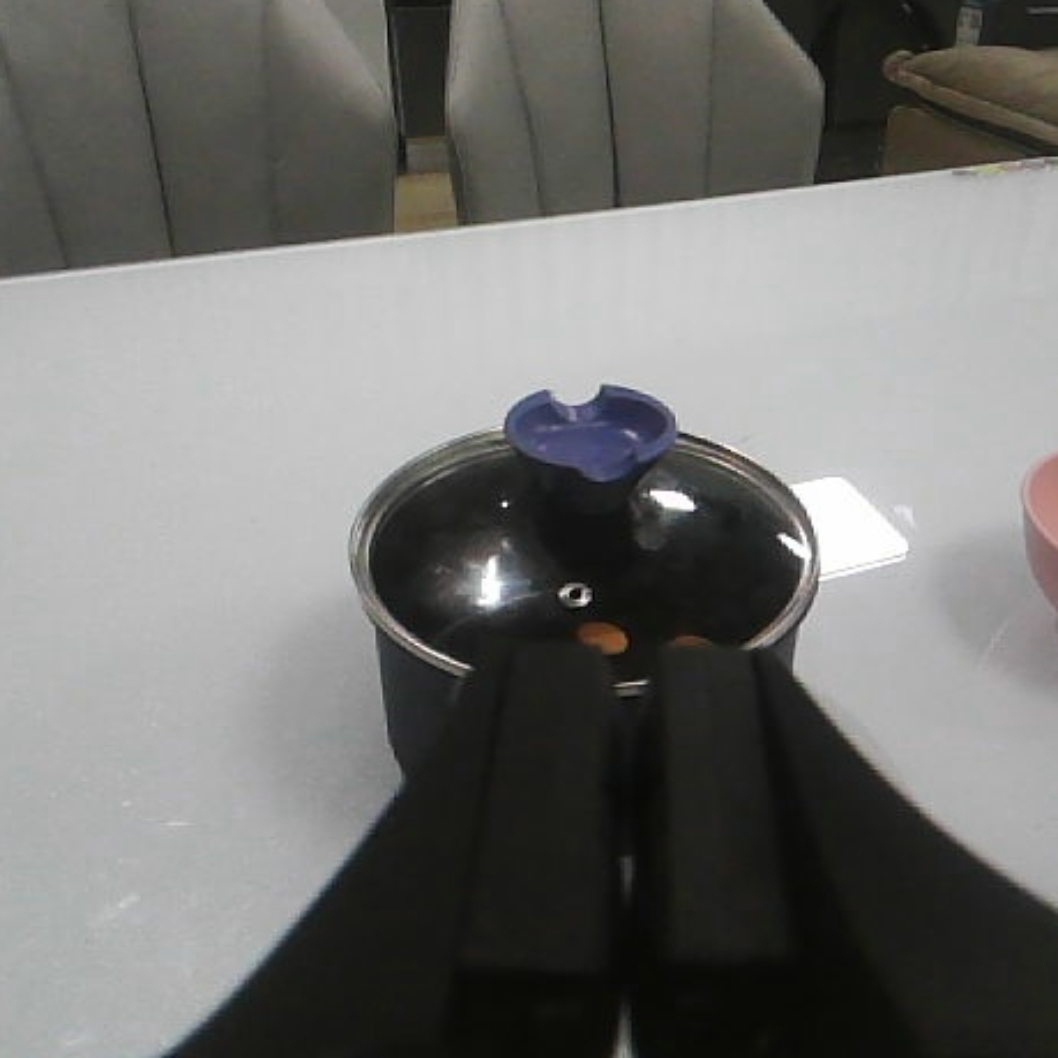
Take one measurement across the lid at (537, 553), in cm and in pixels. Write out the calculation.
Real span ≈ 16.7 cm
Edges: (356, 571), (810, 528)
Span in the image = sqrt((810 - 356)^2 + (571 - 528)^2) = 456 px
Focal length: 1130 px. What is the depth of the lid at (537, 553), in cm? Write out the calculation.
Depth = focal length * real span / span in the image = 1130 * 16.7 / 456 = 41.4 cm
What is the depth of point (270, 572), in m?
0.54
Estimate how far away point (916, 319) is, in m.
0.81
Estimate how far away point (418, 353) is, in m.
0.73
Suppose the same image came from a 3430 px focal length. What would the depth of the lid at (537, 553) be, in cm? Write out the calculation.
Depth = focal length * real span / span in the image = 3430 * 16.7 / 456 = 125.6 cm
